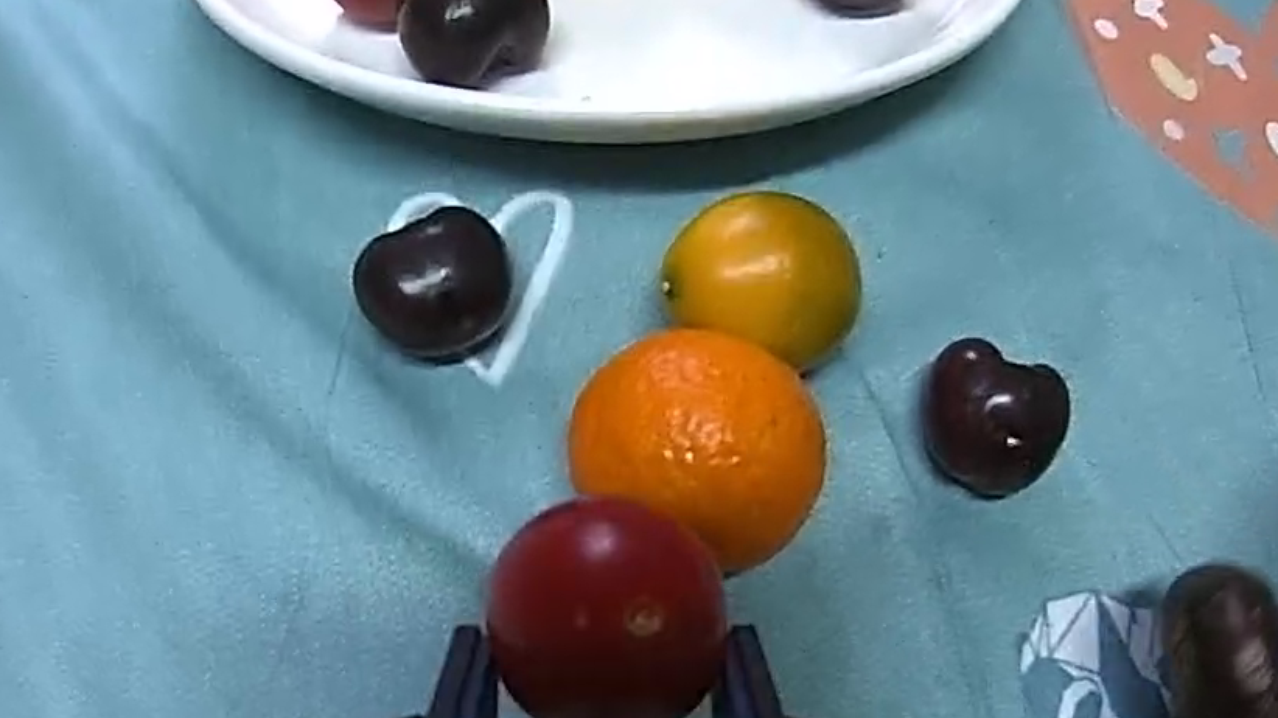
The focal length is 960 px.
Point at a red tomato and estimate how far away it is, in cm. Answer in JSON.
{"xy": [604, 597], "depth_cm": 10.5}
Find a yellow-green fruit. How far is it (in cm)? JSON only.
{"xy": [759, 266], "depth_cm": 17.7}
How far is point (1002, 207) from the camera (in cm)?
22.0
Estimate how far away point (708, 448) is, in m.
0.156
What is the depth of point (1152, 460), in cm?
19.7
